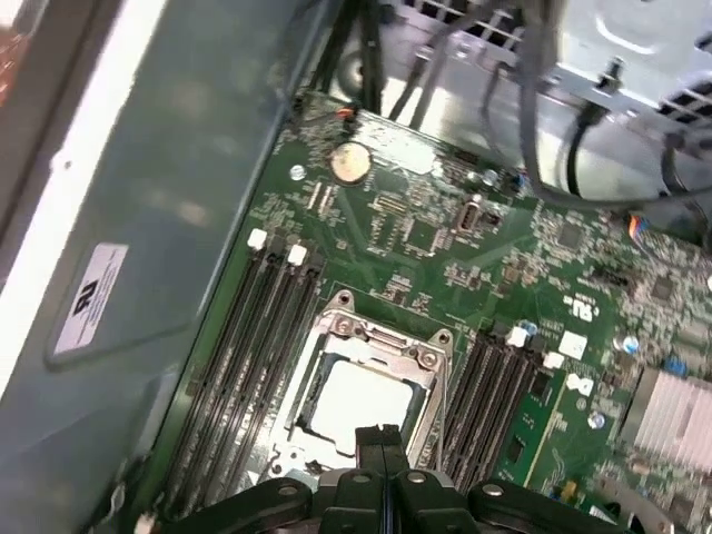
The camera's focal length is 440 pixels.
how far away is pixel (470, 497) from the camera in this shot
The depth is 10.7 centimetres.
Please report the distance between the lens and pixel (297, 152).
Looks like 22.9 centimetres.
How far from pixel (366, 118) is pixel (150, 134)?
Around 13.6 centimetres, point to point.
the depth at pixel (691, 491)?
Approximately 23.4 centimetres.
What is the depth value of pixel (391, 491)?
11.0 centimetres from the camera.
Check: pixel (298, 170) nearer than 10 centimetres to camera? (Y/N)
N
